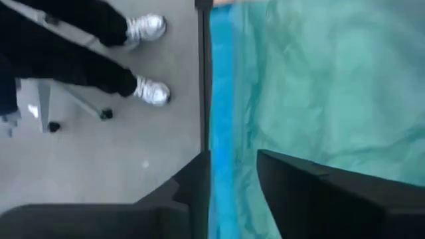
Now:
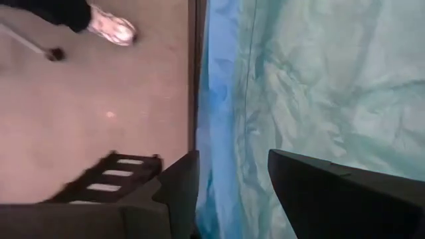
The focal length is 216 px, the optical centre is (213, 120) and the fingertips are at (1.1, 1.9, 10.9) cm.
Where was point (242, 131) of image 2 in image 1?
[240, 187]
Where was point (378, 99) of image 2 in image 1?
[343, 161]
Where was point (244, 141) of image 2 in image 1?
[243, 195]
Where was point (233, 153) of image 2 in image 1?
[234, 203]
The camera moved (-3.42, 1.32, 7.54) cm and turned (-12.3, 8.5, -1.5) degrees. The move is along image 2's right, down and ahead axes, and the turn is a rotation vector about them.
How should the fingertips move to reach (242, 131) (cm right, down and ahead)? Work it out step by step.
Match in image 1: (240, 187)
Lens distortion: small
With the camera's turn undone = (240, 187) rotated by (12.3, -8.5, 1.5) degrees = (206, 139)
Disparity in x = 206 - 242 = -36 px
Pixels from centre = 206 - 213 = -7 px
Depth = (focal length * move right - pixels from centre * move ahead) / disparity = (216 * (-3.42) - (-7) * 7.54) / (-36) = (-738.72 - (-52.78)) / (-36) = -685.94 / (-36) = 19.1 cm
Right of the camera = (x - centre x) * depth / focal length = (242 - 213) * 19.1 / 216 = 2.6 cm
Down from the camera = (y - centre y) * depth / focal length = (131 - 120) * 19.1 / 216 = 1.0 cm
From the fingertips = (right, down, depth) - fingertips = (2.6, 1.0, 19.1) - (1.1, 1.9, 10.9) = (1.5, -0.9, 8.2) cm
Is that point where the fingertips would close? no
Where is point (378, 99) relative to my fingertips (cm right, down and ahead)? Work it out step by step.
Match in image 1: (343, 161)
Lens distortion: small
With the camera's turn undone = (343, 161) rotated by (12.3, -8.5, 1.5) degrees = (300, 116)
Disparity in x = 300 - 378 = -78 px
Pixels from centre = 300 - 213 = 87 px
Depth = (focal length * move right - pixels from centre * move ahead) / disparity = (216 * (-3.42) - 87 * 7.54) / (-78) = (-738.72 - 655.98) / (-78) = -1394.7 / (-78) = 17.9 cm
Right of the camera ≈ 13.9 cm
Down from the camera ≈ -1.7 cm
From the fingertips = (right, down, depth) - fingertips = (13.9, -1.7, 17.9) - (1.1, 1.9, 10.9) = (12.8, -3.6, 7.0) cm
Is that point where the fingertips would close? no
